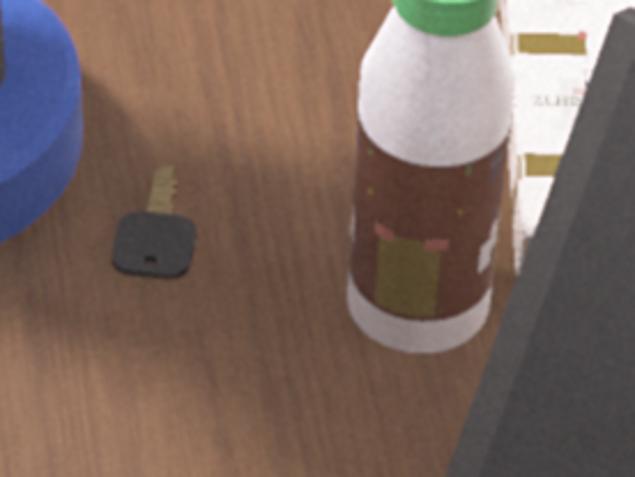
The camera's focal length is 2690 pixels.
what is distance of the bottle near (431, 150) to the camera
Measure in mm. A rough figure will do. Reply in plain English.

The estimated depth of the bottle near (431, 150) from the camera is 778 millimetres.

I wonder if the point at (509, 252) is further away from the camera than the point at (592, 459).

Yes

How much further away from here is the point at (325, 72) than the point at (435, 65) in mm? A rough figure will do. Reply in plain English.

The extra depth of the point at (325, 72) over the point at (435, 65) is 166 millimetres.

What's the range from the camera to the point at (491, 300) in mm? A rough figure will do. Reply in plain English.

The point at (491, 300) has a depth from the camera of 861 millimetres.

Compare the depth of the point at (415, 74) and the point at (65, 49). Which is farther? Reply in plain English.

Comparing the point at (415, 74) with the point at (65, 49), the object at greater depth is the point at (65, 49).

